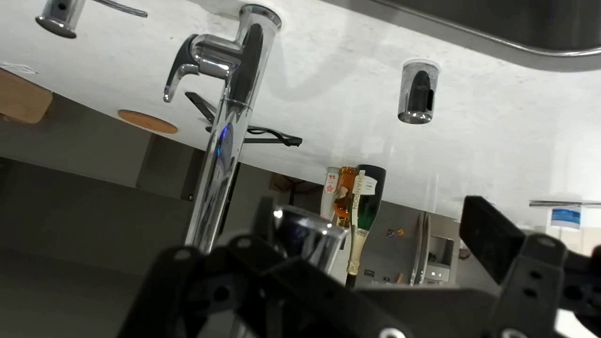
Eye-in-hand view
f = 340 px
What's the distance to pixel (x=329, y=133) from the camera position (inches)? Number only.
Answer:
33.2
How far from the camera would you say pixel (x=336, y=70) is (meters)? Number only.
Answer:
0.509
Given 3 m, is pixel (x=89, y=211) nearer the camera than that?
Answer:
No
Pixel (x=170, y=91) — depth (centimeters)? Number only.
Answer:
37.0
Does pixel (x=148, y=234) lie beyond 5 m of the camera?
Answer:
Yes
